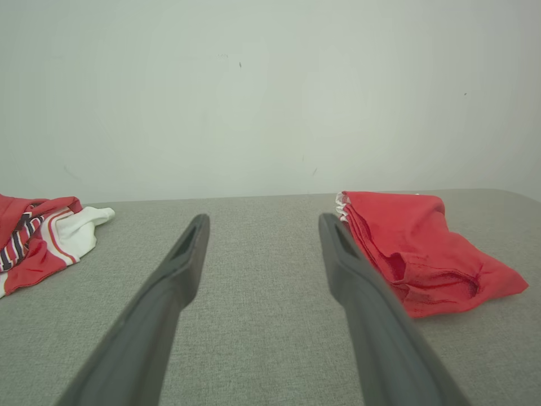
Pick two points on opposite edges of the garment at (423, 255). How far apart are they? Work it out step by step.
True size ~ 17.0 cm
Endpoints: (356, 191), (476, 306)
Size in pixels = sqrt((476 - 356)**2 + (306 - 191)**2) = 166 px
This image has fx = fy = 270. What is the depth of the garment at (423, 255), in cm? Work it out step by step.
Distance from the camera = focal length * true size / size in pixels = 270 * 17.0 / 166 = 27.7 cm
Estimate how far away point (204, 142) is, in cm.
64.4
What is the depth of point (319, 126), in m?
0.662
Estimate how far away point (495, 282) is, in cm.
26.1
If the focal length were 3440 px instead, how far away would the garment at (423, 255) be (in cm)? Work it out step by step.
Distance from the camera = focal length * true size / size in pixels = 3440 * 17.0 / 166 = 352.3 cm
